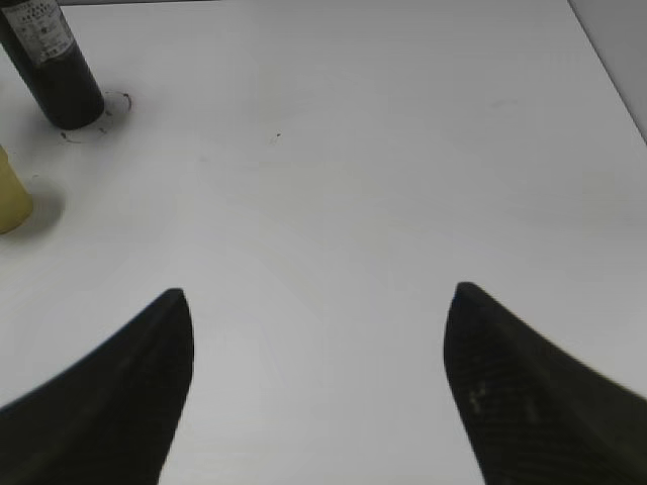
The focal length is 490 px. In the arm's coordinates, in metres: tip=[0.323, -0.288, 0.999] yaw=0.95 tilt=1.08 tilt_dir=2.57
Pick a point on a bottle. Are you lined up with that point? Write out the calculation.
Bottle: pixel (56, 71)
Where the gripper would land, going straight down: below the picture
Offset right in the picture ≈ -0.229 m
Offset up in the picture ≈ 0.310 m
Picture right, in the arm's axes = (cos(yaw), sin(yaw)) = (cos(0.95), sin(0.95)) = (0.582, 0.813)
Picture up, in the arm's axes = (-sin(yaw), cos(yaw)) = (-0.813, 0.582)
Move = offset right · picture right + offset up · picture up = -0.229 · (0.582, 0.813) + 0.310 · (-0.813, 0.582) = (-0.385, -0.006) m
New position = tip + move = (0.323, -0.288) + (-0.385, -0.006) = (-0.062, -0.294) m
Length of the move = √((-0.385)² + (-0.006)²) = 0.385 m
Lined up (within 0.02 m)? 0.385 ≥ 0.02, so no
